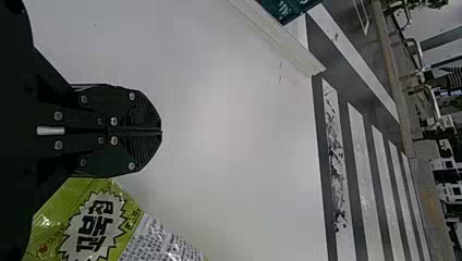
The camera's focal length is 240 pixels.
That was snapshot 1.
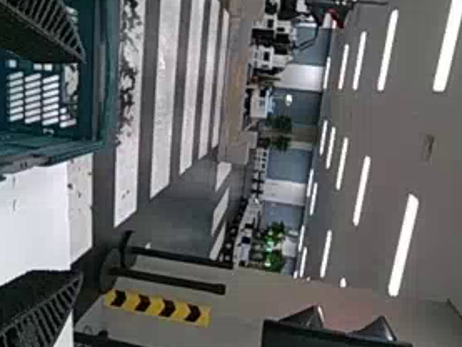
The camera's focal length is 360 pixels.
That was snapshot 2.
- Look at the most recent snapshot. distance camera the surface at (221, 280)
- 10 feet
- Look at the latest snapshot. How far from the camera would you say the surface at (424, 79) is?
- 14 feet
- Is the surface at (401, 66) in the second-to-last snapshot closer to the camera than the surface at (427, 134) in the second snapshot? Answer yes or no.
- no
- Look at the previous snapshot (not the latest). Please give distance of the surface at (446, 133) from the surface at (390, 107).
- 10 feet
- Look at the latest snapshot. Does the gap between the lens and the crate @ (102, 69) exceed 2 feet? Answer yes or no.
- no
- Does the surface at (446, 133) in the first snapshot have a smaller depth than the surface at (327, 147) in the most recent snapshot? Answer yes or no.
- yes
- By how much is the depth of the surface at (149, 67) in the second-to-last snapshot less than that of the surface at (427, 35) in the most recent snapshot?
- 13 feet
